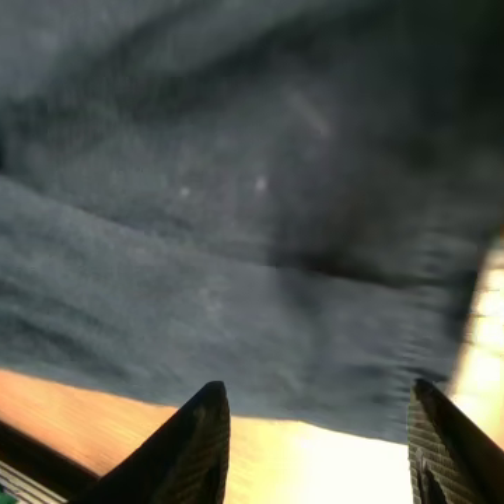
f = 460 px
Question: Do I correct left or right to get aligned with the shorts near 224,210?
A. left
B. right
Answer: A

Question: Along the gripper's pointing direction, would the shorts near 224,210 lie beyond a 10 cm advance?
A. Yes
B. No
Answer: B

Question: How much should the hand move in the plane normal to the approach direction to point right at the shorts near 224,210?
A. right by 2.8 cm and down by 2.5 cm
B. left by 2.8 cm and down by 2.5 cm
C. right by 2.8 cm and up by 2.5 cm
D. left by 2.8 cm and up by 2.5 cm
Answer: D

